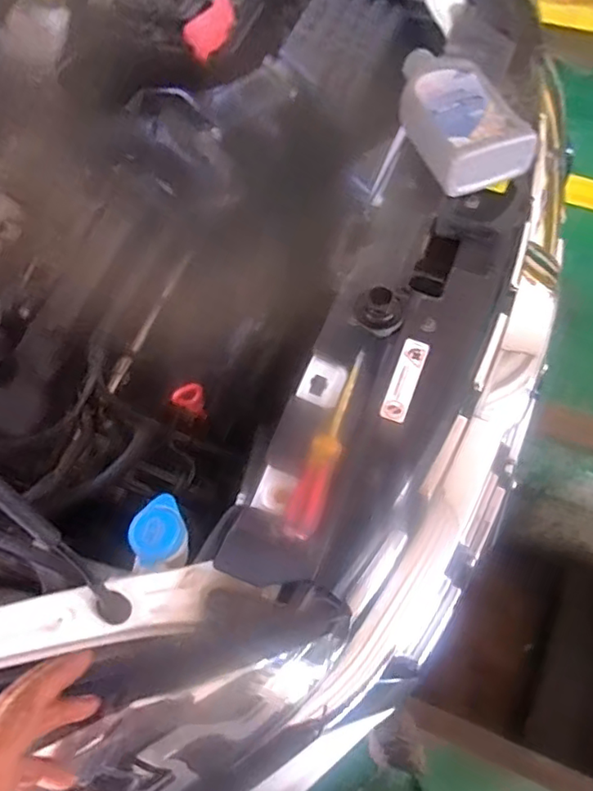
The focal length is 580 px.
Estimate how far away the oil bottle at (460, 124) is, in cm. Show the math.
Endpoints: (415, 51), (502, 182)
Physical size: about 19.6 cm
Size in the image = sqrt((502 - 415)^2 + (182 - 51)^2) = 157 px
Depth = focal length * physical size / size in the image = 580 * 19.6 / 157 = 72.4 cm
